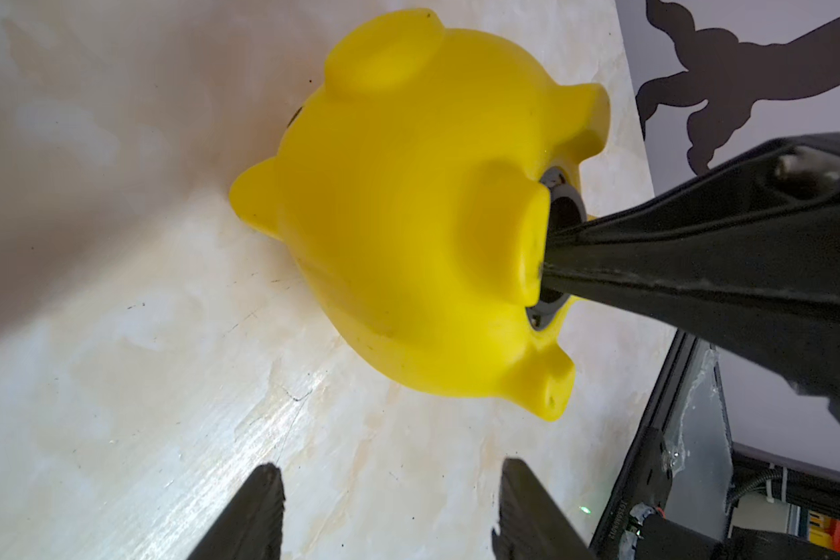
> Tell me the end-effector-frame translation to the yellow piggy bank seen at column 413, row 186.
0.2 inches right, 2.0 inches up, 1.5 inches forward.
